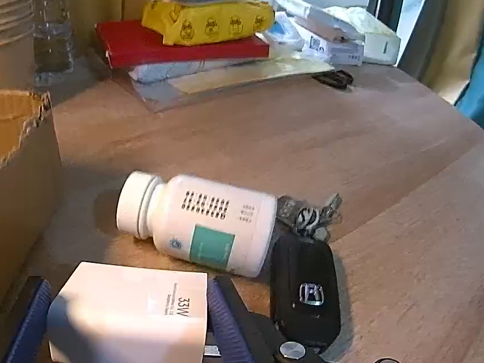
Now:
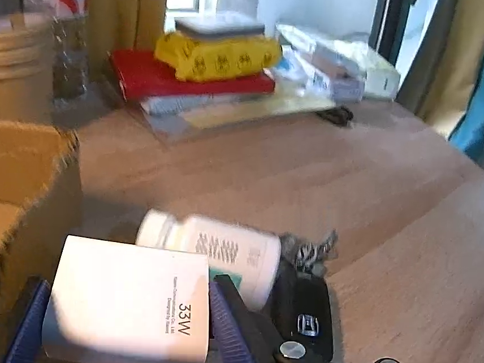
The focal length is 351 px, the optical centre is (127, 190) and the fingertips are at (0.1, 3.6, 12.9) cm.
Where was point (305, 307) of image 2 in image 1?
[308, 275]
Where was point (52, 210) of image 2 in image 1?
[21, 174]
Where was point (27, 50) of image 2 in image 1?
[5, 20]
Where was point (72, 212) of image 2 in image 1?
[50, 180]
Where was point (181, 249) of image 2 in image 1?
[165, 207]
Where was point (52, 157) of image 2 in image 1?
[24, 121]
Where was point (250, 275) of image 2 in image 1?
[243, 234]
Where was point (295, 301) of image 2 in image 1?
[297, 268]
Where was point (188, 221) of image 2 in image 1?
[173, 181]
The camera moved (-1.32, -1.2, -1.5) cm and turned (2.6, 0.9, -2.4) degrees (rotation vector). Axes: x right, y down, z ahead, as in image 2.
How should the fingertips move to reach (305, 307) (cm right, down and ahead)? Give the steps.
Match in image 1: (308, 275)
Lens distortion: too large to triangulate
Estimated depth ≈ 16.7 cm
Right of the camera ≈ 9.8 cm
Down from the camera ≈ 6.5 cm
Offset = (right, down, depth) - fingertips = (9.8, 6.5, 16.7) - (0.1, 3.6, 12.9) = (9.7, 2.9, 3.8) cm
Would the fingertips close on that exact spot? no
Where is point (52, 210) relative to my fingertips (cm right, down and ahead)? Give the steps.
Match in image 1: (21, 174)
Lens distortion: small
Without the rotation = (21, 174) rotated by (-2.6, -0.9, 2.4) degrees = (16, 185)
Disparity in x = 16 - 52 = -36 px
Pixels from centre = 16 - 127 = -111 px
Depth = (focal length * move right - pixels from centre * move ahead) / disparity = (351 * (-1.32) - (-111) * (-1.5)) / (-36) = (-463.32 - 166.5) / (-36) = -629.82 / (-36) = 17.5 cm
Right of the camera = (x - centre x) * depth / focal length = (52 - 127) * 17.5 / 351 = -3.7 cm
Down from the camera = (y - centre y) * depth / focal length = (210 - 190) * 17.5 / 351 = 1.0 cm
Offset = (right, down, depth) - fingertips = (-3.7, 1.0, 17.5) - (0.1, 3.6, 12.9) = (-3.8, -2.6, 4.6) cm
Would the fingertips close on that exact spot? no
